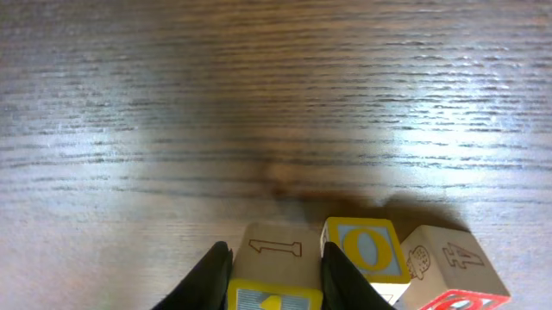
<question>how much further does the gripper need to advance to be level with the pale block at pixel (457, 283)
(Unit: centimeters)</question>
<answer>0.6 cm</answer>
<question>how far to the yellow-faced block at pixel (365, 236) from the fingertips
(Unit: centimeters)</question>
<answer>4.4 cm</answer>
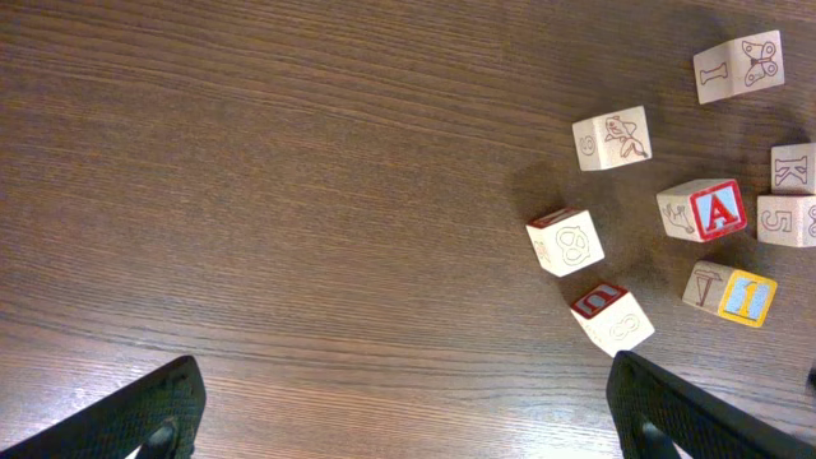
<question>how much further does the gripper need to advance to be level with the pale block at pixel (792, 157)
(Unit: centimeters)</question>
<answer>17.6 cm</answer>
